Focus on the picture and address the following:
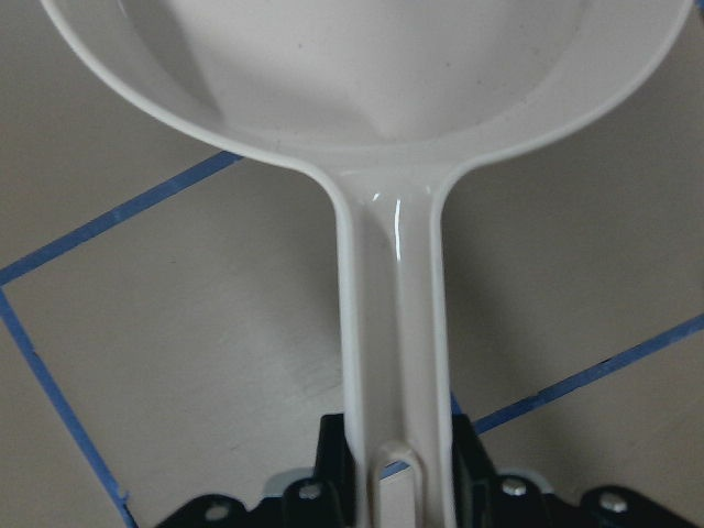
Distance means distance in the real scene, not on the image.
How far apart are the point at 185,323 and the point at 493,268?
19.8cm

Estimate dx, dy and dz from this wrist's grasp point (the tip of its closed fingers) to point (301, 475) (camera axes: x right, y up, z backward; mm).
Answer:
(-47, -81, -176)

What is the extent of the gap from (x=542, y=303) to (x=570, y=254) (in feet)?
0.116

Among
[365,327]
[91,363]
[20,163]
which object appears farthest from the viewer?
[91,363]

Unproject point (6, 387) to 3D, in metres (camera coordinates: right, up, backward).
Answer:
(-0.221, -0.077, -0.321)

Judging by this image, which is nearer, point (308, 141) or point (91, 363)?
point (308, 141)

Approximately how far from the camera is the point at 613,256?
0.327 meters

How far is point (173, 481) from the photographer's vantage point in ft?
1.098

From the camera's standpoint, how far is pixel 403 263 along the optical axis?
150 mm

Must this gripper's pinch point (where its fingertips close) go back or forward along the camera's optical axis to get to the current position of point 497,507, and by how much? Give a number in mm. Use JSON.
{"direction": "back", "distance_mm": 54}

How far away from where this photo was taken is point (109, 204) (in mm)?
308

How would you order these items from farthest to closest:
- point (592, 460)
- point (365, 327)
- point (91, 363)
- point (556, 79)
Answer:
point (592, 460) > point (91, 363) > point (556, 79) > point (365, 327)

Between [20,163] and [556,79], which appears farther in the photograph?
[20,163]

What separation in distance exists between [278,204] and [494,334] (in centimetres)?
16.1

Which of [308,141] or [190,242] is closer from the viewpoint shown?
[308,141]

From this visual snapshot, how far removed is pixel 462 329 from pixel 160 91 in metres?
0.226

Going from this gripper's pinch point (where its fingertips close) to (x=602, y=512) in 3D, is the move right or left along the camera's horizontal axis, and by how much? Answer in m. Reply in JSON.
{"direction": "right", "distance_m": 0.037}

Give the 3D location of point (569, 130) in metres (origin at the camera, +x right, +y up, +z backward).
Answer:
(0.068, 0.043, -0.161)

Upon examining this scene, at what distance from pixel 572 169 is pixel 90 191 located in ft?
0.966

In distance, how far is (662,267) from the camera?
12.98 inches

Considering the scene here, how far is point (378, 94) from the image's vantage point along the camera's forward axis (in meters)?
0.209

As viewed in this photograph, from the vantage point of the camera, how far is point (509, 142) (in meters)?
0.165

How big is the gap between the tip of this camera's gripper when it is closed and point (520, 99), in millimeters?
139

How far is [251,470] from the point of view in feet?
1.103

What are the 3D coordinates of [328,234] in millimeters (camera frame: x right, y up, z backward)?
(-17, 19, -317)

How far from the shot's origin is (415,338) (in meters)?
0.146

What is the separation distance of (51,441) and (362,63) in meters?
0.303
